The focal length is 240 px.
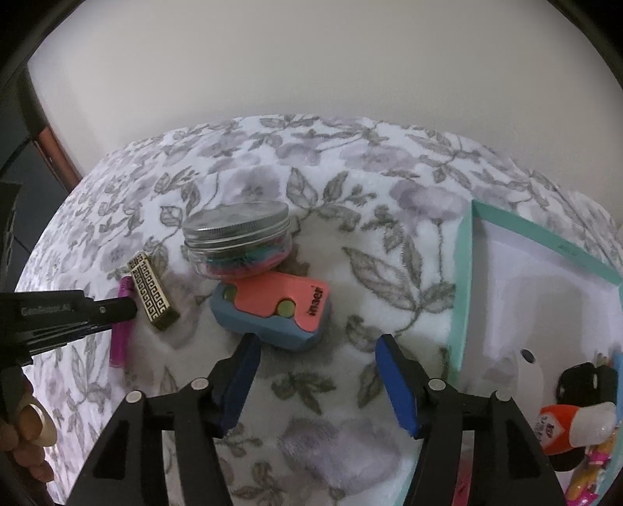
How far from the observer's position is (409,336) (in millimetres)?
131

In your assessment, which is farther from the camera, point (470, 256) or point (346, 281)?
point (346, 281)

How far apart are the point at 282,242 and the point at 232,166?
0.17 m

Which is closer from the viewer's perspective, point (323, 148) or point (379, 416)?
point (379, 416)

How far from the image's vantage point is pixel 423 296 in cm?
14.3

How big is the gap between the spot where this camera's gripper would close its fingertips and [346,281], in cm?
4.4

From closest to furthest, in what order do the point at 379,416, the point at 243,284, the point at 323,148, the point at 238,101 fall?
the point at 379,416 < the point at 243,284 < the point at 323,148 < the point at 238,101

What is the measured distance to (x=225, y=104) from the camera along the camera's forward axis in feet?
1.07

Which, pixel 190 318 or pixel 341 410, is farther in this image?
pixel 190 318

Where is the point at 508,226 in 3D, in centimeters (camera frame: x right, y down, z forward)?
(14.9, -3.7, 13.9)

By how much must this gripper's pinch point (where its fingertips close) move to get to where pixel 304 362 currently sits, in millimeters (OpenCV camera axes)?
(-8, 14, 2)

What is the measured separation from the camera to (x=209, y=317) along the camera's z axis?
153 mm

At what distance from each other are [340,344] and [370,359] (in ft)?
0.06

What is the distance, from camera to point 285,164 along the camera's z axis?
9.11 inches

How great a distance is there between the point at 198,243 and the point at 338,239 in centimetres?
9.6

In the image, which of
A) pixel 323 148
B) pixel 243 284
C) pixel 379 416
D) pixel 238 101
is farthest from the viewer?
pixel 238 101

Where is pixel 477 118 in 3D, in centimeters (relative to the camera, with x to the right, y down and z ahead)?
(22.0, -21.1, 21.8)

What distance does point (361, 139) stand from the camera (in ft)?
0.80

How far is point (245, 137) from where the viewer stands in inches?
11.12

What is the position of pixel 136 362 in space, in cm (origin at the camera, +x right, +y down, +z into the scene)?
(-13.8, 6.8, 13.8)

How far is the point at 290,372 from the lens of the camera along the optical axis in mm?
129

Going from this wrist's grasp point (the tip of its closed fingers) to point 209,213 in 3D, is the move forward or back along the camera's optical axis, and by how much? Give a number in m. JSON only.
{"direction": "forward", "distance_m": 0.022}

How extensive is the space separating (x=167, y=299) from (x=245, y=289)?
66 mm

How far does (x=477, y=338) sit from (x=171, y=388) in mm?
202

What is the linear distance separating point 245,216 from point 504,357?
0.18 metres

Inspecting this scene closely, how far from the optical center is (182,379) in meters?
0.13

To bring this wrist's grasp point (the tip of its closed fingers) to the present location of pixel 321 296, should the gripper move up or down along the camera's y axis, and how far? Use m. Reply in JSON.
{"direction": "up", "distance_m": 0.024}
